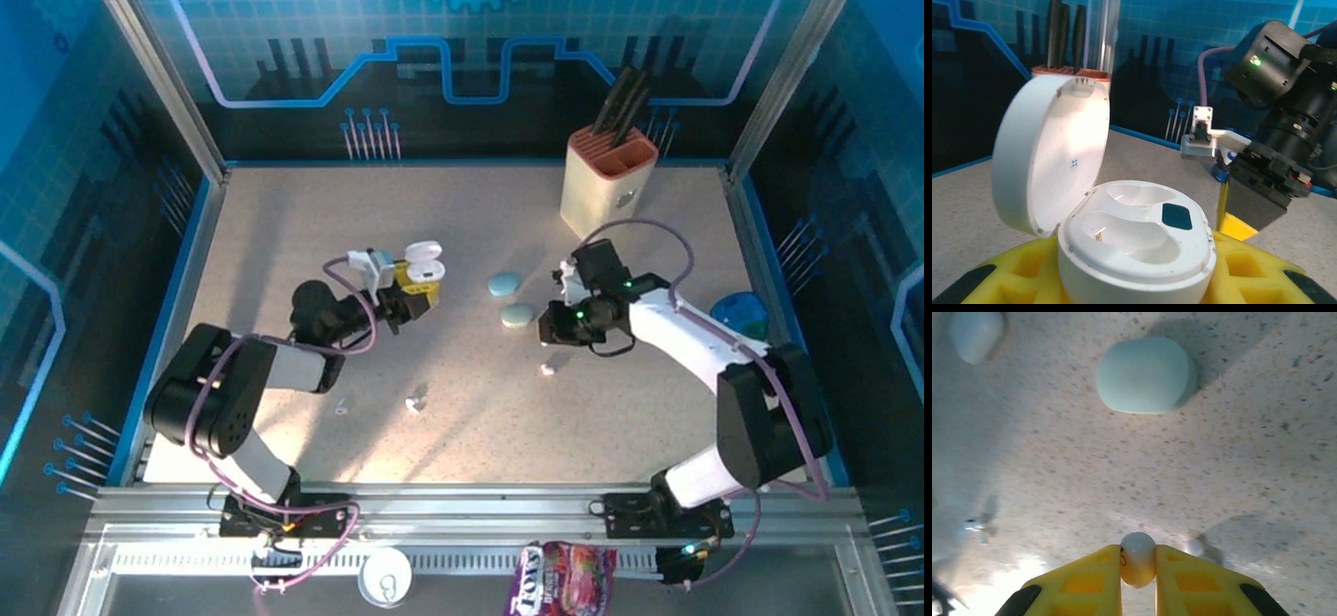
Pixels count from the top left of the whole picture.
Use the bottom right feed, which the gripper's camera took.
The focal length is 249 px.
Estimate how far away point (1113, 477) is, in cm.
18.6
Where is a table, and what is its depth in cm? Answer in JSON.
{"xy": [1248, 470], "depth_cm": 14.0}
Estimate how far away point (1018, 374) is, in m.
0.220
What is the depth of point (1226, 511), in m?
0.150
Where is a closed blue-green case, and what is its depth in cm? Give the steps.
Position in the image: (1146, 375)
Edges: (1148, 337), (1148, 413)
Apparent size = 413 - 337 = 76 px
Physical size ≈ 4.0 cm
Distance = focal length · physical size / apparent size = 249 · 4.0 / 76 = 13.1 cm
